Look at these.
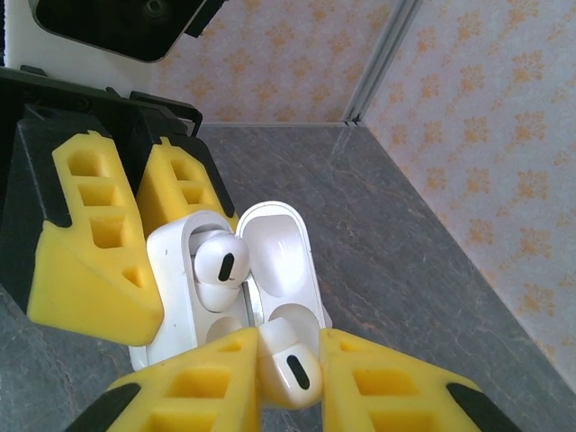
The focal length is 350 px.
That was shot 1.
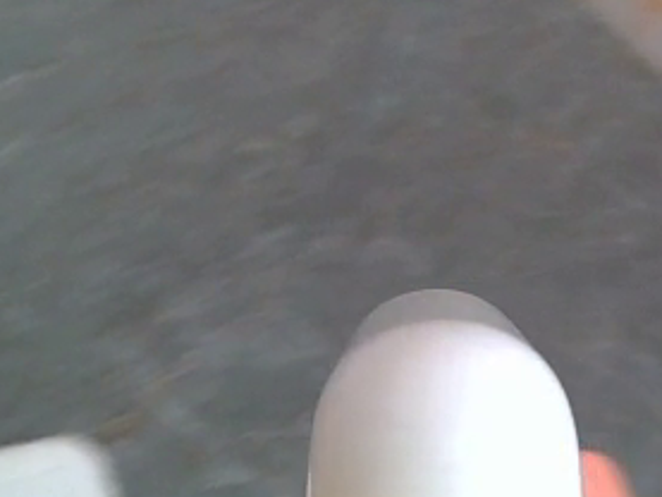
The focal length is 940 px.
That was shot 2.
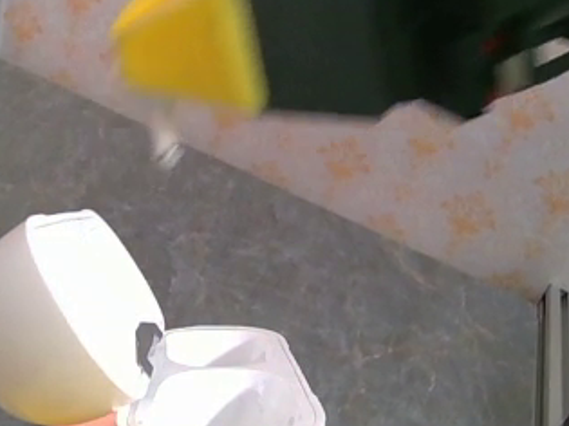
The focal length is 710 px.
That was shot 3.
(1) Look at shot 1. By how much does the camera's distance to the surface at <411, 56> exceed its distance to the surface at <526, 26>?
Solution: About 8.0 in
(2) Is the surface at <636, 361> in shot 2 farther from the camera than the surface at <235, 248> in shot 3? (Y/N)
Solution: N
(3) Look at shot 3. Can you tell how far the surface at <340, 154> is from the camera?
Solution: About 30.4 in
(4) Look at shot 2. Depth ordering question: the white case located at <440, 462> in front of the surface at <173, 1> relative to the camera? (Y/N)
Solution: Y
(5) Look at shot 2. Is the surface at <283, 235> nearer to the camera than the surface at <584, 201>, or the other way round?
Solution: The surface at <283, 235>
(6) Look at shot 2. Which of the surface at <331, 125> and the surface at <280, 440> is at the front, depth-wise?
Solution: The surface at <280, 440>
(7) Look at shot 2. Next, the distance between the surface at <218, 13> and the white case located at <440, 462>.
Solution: About 19.4 in
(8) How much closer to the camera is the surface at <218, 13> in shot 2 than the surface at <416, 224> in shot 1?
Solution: 5.5 in
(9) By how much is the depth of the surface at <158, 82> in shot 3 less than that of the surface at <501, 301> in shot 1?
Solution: 16.5 in
